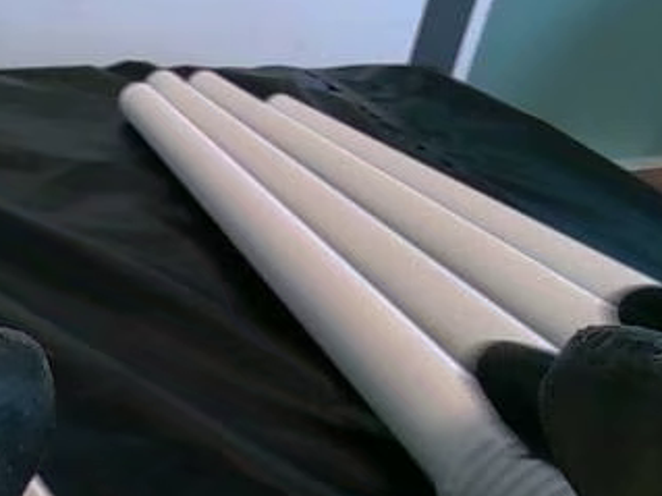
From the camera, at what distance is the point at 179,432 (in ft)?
0.927

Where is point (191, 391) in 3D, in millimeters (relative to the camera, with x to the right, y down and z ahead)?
(-51, 53, 307)

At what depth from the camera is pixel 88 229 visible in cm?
40.7

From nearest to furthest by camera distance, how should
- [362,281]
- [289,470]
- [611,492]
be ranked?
[611,492], [289,470], [362,281]

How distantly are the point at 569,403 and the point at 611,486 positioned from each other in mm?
11

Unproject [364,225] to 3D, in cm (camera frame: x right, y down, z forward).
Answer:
(1.6, -1.1, 43.1)

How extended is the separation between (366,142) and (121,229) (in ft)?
0.624

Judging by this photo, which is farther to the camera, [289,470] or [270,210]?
[270,210]

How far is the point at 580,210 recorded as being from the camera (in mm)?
577

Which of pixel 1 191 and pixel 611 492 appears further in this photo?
pixel 1 191

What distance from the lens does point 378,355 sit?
326 millimetres

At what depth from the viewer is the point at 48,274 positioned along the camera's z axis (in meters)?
0.358

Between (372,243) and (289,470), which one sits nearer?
(289,470)

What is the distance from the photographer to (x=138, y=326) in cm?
34.1

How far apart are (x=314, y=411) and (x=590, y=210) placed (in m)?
0.326

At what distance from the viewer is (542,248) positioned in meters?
0.451

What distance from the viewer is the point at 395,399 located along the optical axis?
1.014 ft

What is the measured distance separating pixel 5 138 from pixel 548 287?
0.309 meters

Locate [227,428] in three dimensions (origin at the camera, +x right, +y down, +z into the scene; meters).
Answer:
(-0.036, 0.063, 0.291)

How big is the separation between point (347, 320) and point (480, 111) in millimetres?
466

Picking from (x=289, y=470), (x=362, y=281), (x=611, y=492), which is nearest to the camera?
(x=611, y=492)

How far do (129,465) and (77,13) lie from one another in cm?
49.1

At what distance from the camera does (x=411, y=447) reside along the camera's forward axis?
29.9cm
